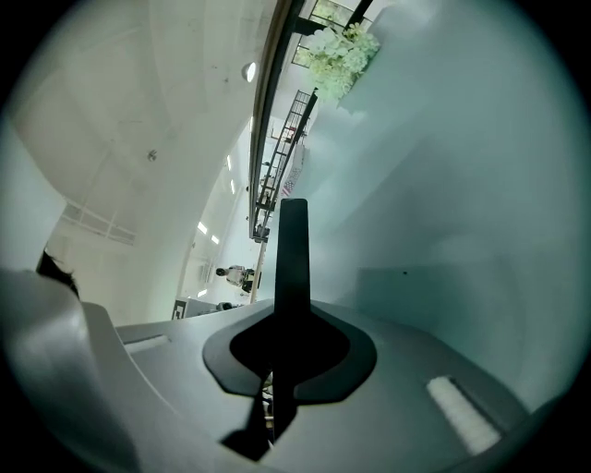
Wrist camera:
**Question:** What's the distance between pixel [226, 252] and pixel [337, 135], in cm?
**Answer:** ~606.9 cm

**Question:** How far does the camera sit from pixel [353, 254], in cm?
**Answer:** Depth: 12.5 cm.

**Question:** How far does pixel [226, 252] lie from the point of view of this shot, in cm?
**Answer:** 541.9 cm, roughly.

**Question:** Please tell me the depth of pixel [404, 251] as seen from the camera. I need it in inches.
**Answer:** Somewhere near 3.0 in.

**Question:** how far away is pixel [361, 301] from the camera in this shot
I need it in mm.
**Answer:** Depth: 98 mm.

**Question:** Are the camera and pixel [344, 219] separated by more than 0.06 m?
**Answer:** Yes

